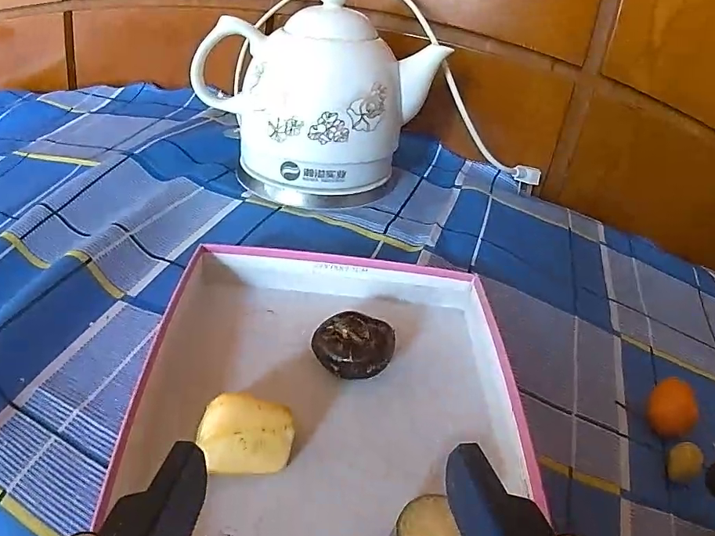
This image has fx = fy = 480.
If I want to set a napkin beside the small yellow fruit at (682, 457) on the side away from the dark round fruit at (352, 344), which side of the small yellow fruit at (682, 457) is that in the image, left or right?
Right.

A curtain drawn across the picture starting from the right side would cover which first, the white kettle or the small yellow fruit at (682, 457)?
The small yellow fruit.

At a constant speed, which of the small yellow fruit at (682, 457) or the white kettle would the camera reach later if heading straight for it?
The white kettle.

